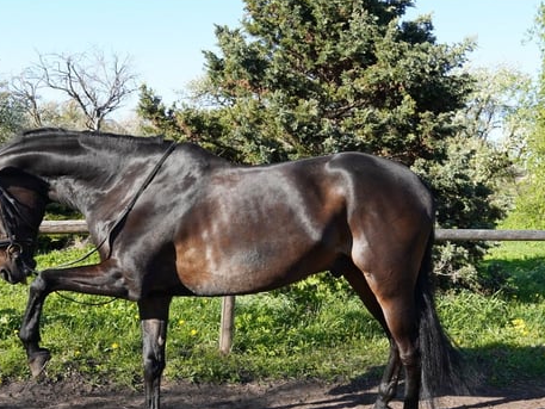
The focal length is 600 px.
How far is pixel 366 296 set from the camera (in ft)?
13.8

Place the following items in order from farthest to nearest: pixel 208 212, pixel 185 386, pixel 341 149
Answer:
pixel 341 149, pixel 185 386, pixel 208 212

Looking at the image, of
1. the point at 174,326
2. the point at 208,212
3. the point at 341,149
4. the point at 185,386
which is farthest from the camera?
the point at 341,149

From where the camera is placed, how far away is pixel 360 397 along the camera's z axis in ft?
15.4

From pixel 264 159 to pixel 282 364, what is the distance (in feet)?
8.80

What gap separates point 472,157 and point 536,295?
90.2 inches

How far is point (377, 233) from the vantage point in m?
3.65

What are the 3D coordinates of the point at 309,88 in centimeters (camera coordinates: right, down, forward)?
(45, -141, 751)

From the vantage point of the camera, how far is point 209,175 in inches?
144

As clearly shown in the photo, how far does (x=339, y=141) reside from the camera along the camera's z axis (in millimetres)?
7095

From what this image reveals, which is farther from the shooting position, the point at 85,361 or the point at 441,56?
the point at 441,56

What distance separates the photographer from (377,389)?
192 inches

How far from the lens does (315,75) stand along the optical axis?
8.07 metres

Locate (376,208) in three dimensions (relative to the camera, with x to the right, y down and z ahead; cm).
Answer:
(62, 2, 365)

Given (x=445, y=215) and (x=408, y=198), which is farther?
(x=445, y=215)

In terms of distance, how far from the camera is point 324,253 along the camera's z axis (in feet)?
12.1

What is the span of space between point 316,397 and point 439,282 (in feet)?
11.9

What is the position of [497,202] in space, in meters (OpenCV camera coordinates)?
(3.16, -0.02, 8.60)

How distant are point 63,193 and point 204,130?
464 cm

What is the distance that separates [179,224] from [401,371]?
227cm

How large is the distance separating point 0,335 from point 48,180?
8.10ft

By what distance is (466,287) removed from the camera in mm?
7909

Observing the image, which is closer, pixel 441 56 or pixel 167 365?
pixel 167 365
